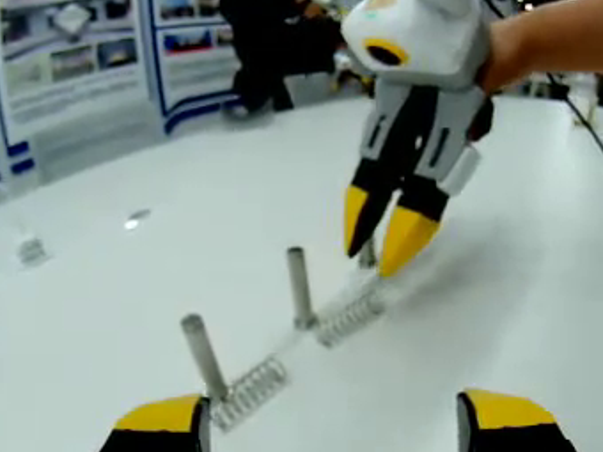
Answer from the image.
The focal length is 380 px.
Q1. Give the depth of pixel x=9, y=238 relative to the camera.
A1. about 0.50 m

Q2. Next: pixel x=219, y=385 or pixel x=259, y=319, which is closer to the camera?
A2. pixel x=219, y=385

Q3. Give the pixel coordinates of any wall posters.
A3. x=54, y=36

